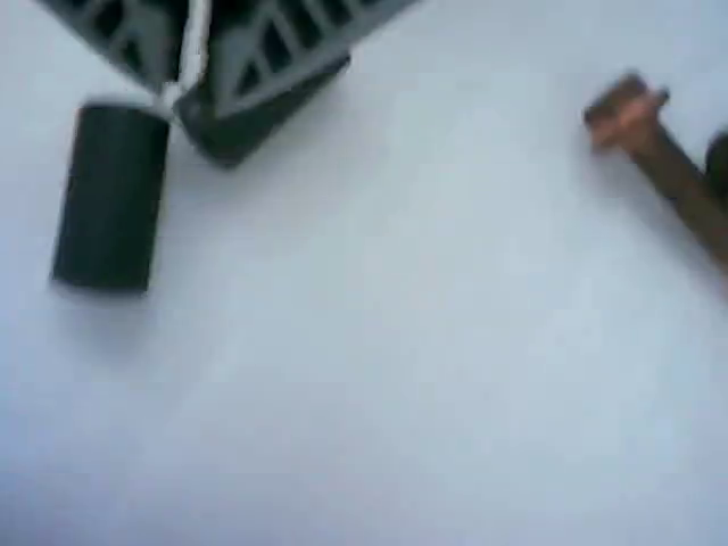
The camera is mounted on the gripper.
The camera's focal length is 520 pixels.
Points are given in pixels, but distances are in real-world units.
Going straight from the spot at pixel (633,263) to the spot at pixel (651,197) covers 0.033 metres.
From the spot at pixel (73,465) to the spot at pixel (43,274) it is 0.095 metres.
The distance between the lens and the spot at pixel (141,439) is 0.255 metres.
The distance between the camera and the spot at pixel (662,69) comes out to 0.244 metres.
